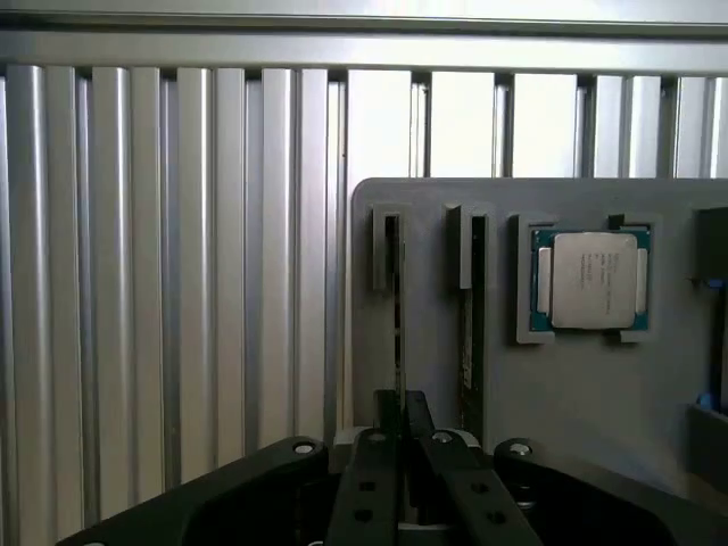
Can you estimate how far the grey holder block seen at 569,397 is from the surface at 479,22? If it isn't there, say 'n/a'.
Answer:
0.182 m
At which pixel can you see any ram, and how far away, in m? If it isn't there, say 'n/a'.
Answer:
396,284, 0.197 m
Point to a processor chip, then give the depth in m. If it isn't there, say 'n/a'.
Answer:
593,280, 0.193 m
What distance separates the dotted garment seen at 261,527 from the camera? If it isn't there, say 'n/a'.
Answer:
n/a
